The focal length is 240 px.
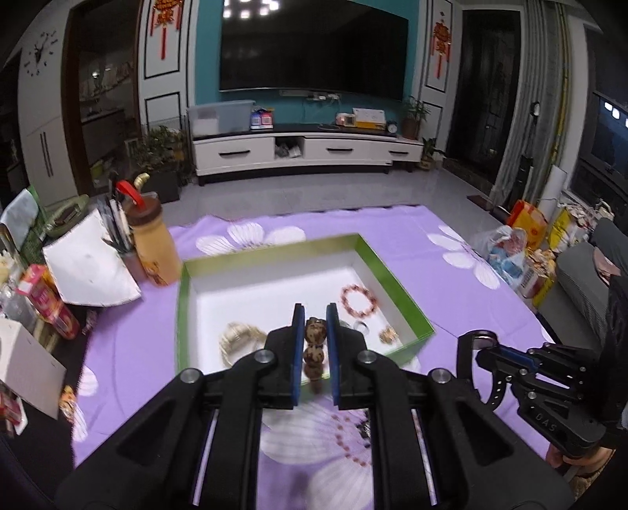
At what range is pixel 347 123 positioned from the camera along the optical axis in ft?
6.395

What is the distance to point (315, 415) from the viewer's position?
0.223 metres

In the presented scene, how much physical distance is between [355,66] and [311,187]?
119.6cm

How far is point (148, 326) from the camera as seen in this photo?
28.5 centimetres

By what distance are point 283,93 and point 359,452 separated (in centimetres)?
216.8

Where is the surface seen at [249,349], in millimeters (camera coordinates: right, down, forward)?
(-83, 130, 282)

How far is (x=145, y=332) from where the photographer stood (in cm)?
27.5

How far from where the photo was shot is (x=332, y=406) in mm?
233

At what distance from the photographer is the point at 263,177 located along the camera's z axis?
1.838m

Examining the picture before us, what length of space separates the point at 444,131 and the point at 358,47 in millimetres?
1439

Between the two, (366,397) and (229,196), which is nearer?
(366,397)

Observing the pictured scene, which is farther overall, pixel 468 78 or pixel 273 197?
pixel 468 78

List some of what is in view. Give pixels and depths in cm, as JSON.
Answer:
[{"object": "green box", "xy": [396, 283], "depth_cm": 30.0}]

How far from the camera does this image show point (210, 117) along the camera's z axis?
1415mm

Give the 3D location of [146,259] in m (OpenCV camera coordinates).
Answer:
(-0.267, 0.018, 0.317)

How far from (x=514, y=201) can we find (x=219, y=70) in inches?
108.91

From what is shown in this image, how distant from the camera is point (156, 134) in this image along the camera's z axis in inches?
54.59

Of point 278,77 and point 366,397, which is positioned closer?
point 366,397
